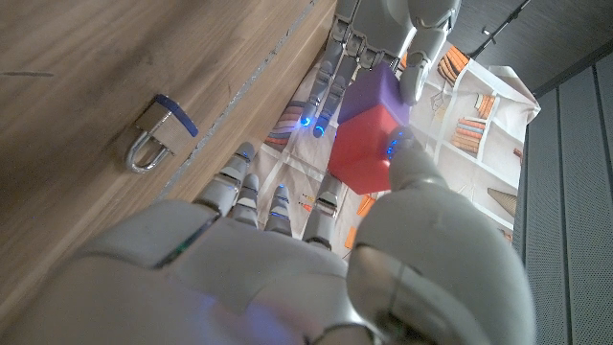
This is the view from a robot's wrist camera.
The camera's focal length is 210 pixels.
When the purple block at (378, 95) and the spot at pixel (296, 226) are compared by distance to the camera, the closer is the purple block at (378, 95).
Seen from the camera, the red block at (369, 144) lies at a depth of 13.5 centimeters.
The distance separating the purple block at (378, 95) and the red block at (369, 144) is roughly 3.6 centimeters.
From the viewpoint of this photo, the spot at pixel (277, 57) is 44.4 centimeters away.
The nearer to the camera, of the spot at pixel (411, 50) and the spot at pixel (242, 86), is the spot at pixel (411, 50).
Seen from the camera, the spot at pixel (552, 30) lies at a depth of 143.1 centimeters.
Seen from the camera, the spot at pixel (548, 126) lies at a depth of 145.0 centimeters.
